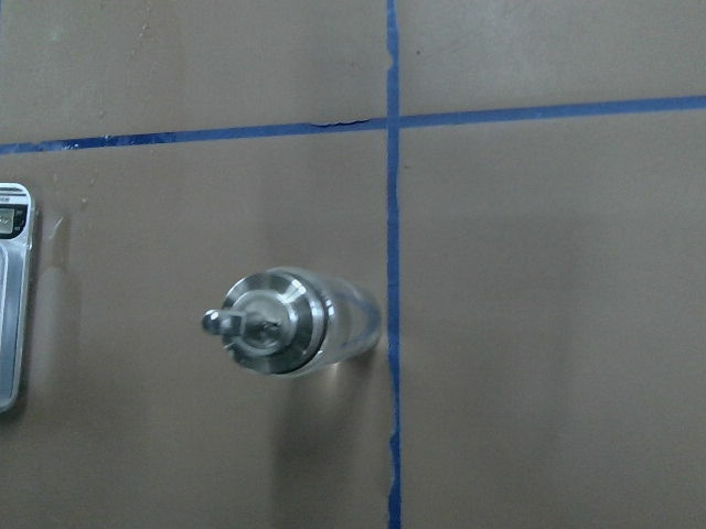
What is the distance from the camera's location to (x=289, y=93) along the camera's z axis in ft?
1.438

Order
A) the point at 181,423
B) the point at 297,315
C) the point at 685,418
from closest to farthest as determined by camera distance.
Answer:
1. the point at 297,315
2. the point at 685,418
3. the point at 181,423

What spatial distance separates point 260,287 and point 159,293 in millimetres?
230

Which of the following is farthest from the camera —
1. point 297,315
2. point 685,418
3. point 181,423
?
point 181,423

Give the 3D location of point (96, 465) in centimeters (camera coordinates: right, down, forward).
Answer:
(-22.7, 17.9, 44.8)

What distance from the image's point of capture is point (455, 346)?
39.6cm

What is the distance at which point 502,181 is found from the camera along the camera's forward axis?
398 millimetres

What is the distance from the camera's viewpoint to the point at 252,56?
0.447 meters

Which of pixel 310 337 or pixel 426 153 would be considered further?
pixel 426 153

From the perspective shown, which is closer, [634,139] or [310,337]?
[310,337]

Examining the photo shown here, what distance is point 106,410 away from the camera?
0.450 m

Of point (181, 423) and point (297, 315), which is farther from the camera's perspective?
point (181, 423)

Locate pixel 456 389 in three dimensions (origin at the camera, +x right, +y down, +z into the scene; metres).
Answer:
(0.079, 0.098, 0.394)

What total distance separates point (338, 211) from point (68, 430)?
0.312 metres

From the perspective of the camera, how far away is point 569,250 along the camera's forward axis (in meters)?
0.385

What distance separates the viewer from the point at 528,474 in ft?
1.245

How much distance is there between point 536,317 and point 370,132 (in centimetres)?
19.8

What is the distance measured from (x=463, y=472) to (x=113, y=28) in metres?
0.498

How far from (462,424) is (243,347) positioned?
215mm

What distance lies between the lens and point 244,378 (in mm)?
427

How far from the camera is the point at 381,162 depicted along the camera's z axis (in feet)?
1.372

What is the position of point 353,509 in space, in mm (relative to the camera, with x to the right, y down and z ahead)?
(-1, 195, 402)

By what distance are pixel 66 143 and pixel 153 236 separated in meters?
0.130
